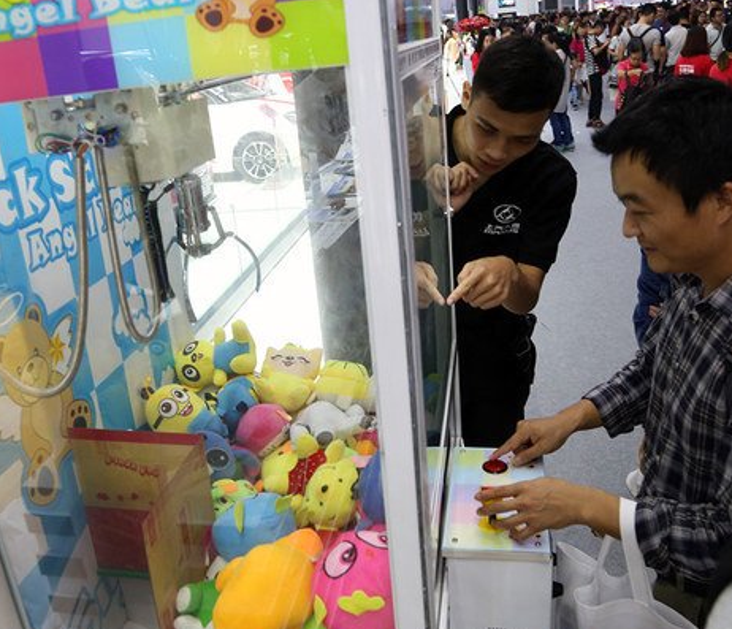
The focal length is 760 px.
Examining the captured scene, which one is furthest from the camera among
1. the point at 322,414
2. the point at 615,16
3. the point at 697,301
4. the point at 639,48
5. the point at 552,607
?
the point at 615,16

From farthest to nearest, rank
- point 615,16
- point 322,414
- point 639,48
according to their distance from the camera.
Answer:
point 615,16
point 639,48
point 322,414

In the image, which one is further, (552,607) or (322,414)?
(322,414)

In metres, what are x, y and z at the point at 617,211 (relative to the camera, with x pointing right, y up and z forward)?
(1.90, 0.77, 5.81)

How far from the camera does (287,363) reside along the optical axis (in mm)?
1976

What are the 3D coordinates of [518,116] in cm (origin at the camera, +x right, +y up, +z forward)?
(35, 45, 178)

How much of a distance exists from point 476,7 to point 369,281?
12.0 metres

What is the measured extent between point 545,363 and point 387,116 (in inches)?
109

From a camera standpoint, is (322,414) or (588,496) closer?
(588,496)

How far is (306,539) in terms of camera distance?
1.62 metres

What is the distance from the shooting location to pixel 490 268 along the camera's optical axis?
65.7 inches

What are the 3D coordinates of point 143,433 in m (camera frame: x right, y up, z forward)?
(-0.48, -0.26, 1.64)

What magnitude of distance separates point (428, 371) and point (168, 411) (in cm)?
91

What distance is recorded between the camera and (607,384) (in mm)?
1641

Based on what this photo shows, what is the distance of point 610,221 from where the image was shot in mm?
5667

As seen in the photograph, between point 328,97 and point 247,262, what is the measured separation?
68 centimetres

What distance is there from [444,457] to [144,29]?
996 mm

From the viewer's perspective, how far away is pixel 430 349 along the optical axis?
4.66 feet

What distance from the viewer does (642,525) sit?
1226mm

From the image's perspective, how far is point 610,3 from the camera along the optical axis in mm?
29258

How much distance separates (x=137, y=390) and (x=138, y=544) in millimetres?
481

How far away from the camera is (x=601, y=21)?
14.6 metres

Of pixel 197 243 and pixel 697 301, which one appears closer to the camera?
pixel 697 301
